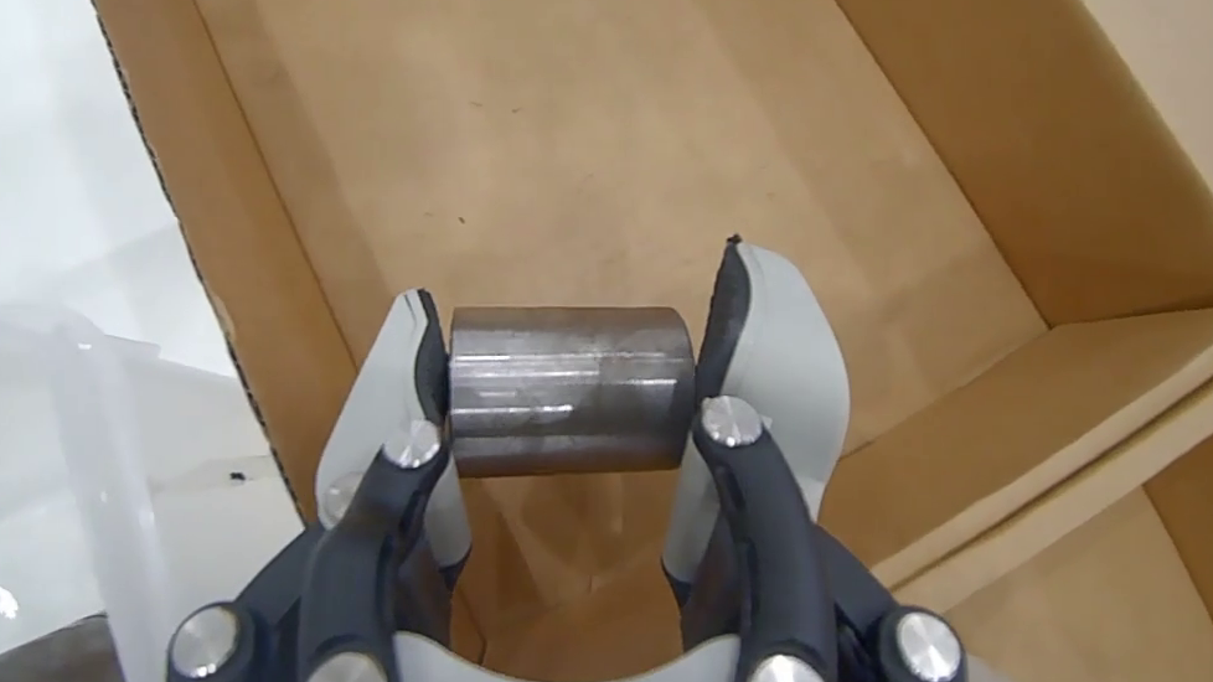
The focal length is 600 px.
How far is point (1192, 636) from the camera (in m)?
0.164
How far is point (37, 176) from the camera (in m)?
0.202
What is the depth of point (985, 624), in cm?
16.7
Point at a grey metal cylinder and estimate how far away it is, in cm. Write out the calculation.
Position in the image: (550, 391)
Opposite edges: (572, 308), (572, 471)
Size in pixels = 471 − 308 = 163 px
True size ≈ 3.1 cm
Distance = focal length × true size / size in pixels = 600 × 3.1 / 163 = 11.4 cm
